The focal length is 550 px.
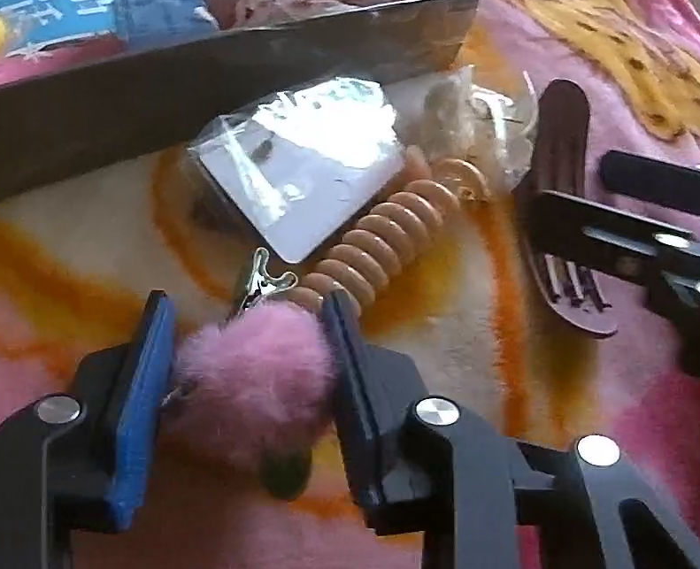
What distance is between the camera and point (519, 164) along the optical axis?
0.582 feet

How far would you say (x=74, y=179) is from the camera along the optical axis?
137 millimetres

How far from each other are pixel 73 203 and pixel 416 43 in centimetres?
13.8

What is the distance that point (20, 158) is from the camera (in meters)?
0.119

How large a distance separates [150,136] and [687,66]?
39.6 centimetres

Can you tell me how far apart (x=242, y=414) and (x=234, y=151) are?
0.073 m

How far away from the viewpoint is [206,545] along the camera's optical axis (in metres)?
0.105

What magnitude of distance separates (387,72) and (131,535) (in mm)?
175

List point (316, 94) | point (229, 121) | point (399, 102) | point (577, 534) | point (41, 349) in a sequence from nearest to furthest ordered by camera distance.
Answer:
point (577, 534) < point (41, 349) < point (229, 121) < point (316, 94) < point (399, 102)

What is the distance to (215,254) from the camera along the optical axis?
0.139 metres

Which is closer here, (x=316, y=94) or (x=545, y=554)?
(x=545, y=554)

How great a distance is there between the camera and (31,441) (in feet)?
0.220

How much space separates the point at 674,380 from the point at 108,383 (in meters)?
0.183

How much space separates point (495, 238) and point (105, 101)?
13.2cm

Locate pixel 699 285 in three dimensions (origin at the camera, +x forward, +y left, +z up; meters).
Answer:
(0.110, -0.083, -0.005)

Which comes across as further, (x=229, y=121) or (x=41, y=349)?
(x=229, y=121)

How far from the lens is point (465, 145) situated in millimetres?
167

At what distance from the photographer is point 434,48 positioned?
206 millimetres

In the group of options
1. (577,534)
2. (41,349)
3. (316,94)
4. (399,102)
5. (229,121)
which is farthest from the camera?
(399,102)

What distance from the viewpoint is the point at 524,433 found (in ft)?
0.480

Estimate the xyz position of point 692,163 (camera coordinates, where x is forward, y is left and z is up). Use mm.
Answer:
(248, -189, 53)

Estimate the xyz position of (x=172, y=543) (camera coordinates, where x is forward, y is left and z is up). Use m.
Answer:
(0.103, 0.034, -0.057)

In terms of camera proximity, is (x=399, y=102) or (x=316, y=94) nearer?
(x=316, y=94)
